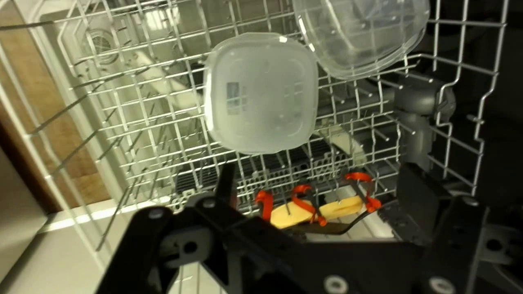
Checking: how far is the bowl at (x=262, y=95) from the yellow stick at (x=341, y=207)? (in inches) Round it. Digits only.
12
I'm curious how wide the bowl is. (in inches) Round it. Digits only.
6
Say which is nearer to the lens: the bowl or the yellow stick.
bowl
